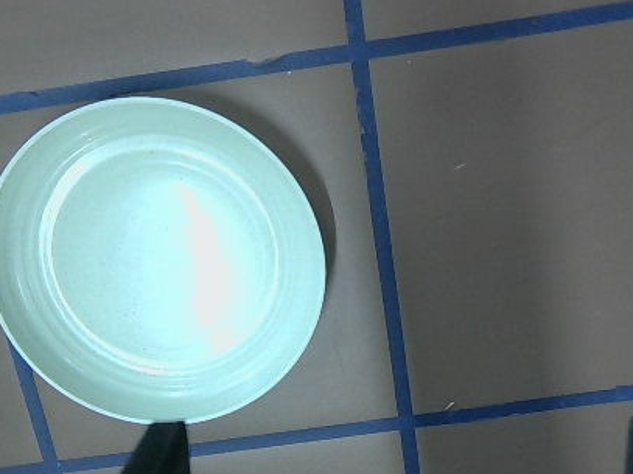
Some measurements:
(1) Depth of pixel column 381, row 98 from the viewer (cm)? Format: JSON
Solution: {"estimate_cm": 42.1}
(2) camera to pixel column 81, row 325 distance pls
[cm] Format: JSON
Solution: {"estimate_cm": 45.7}
(3) Camera distance of pixel column 330, row 451 (cm)? Format: JSON
Solution: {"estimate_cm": 48.1}
(4) How distant is pixel column 81, row 325 from pixel column 271, row 331 (cm)? Format: JSON
Solution: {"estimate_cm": 11.8}
(5) Depth to pixel column 557, row 187, please. [cm] Format: JSON
Solution: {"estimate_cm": 42.9}
(6) Give the depth of pixel column 271, row 331 relative to the camera. [cm] Format: JSON
Solution: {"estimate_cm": 44.7}
(7) From where the camera is, is pixel column 173, row 434 the more distant one compared to pixel column 372, row 95? Format: JSON
Solution: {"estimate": false}
(8) How far do you reckon pixel column 330, row 451 is from pixel column 173, row 434 (cm)? Format: JSON
Solution: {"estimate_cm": 36.3}
